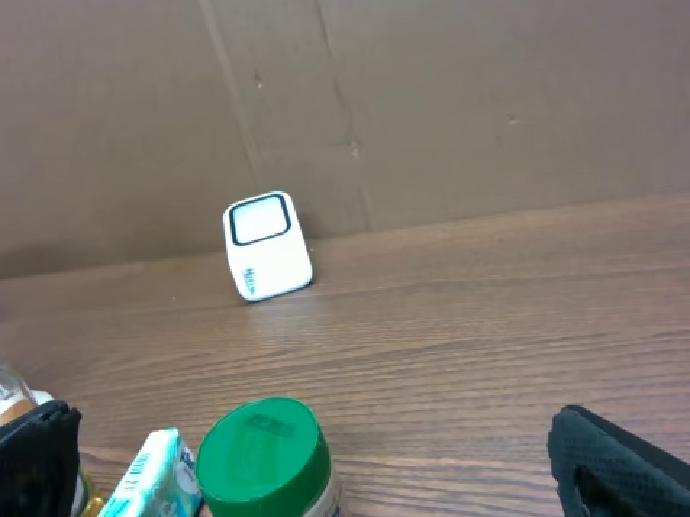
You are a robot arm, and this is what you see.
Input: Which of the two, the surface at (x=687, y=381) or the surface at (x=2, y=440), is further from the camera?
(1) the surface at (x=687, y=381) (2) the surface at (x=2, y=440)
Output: (1) the surface at (x=687, y=381)
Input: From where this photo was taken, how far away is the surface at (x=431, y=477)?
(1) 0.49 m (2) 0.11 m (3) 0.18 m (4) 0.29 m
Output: (4) 0.29 m
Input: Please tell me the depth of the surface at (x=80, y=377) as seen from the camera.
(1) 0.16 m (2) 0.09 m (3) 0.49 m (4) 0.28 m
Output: (3) 0.49 m
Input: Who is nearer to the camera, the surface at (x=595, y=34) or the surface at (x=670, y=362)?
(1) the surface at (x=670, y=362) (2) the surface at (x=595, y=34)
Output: (1) the surface at (x=670, y=362)
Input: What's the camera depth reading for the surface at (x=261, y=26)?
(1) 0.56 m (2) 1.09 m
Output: (1) 0.56 m
